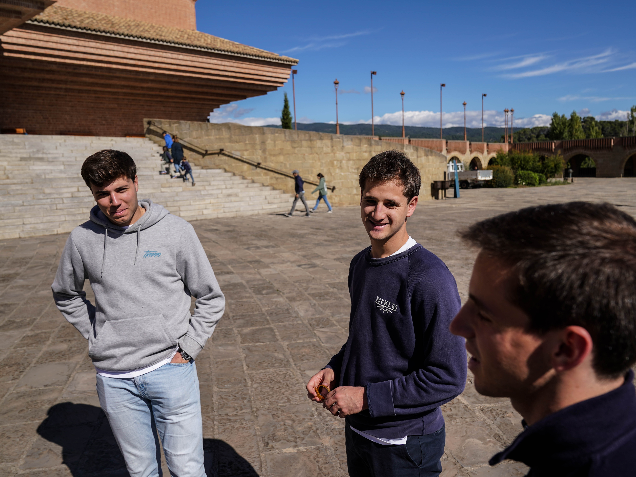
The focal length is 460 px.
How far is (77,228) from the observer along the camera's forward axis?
2150mm

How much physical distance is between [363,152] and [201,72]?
9246 millimetres

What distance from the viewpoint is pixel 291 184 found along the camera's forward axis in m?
19.2

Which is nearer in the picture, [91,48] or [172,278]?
[172,278]

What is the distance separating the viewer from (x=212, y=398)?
3.52m

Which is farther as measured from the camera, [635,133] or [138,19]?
[635,133]

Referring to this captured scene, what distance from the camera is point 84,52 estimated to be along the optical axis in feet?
63.7

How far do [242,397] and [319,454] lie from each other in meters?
0.95

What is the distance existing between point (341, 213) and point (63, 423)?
13.2 m

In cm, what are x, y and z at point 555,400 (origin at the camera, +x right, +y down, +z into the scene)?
(42, 28, 79)

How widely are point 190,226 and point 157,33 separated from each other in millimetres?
22898

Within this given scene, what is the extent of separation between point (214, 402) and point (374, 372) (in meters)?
2.22

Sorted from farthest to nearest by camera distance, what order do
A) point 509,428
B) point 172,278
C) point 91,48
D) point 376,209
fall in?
point 91,48, point 509,428, point 172,278, point 376,209

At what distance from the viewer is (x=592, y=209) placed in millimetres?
780

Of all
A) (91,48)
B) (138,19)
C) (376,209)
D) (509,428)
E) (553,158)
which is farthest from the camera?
(553,158)

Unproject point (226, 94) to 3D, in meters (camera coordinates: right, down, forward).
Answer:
(-4.92, -7.74, 24.65)

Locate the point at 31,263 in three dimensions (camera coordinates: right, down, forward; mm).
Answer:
(-5210, 446, 8438)

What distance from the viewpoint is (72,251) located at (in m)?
2.15

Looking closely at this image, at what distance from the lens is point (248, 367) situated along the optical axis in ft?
13.2

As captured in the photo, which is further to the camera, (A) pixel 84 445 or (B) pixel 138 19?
(B) pixel 138 19

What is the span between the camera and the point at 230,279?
22.8ft

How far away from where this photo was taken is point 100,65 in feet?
65.8

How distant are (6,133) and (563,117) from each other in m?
72.2
